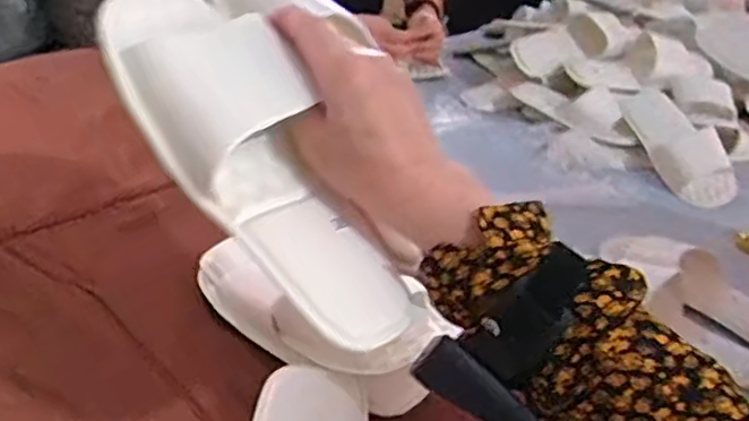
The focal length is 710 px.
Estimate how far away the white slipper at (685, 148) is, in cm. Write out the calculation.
Opposite edges: (646, 88), (719, 207)
True size across the line of sight ≈ 22.0 cm
Apparent size = √((719 - 646)² + (207 - 88)²) = 140 px
Distance from the camera = focal length · true size / apparent size = 710 · 22.0 / 140 = 111.6 cm
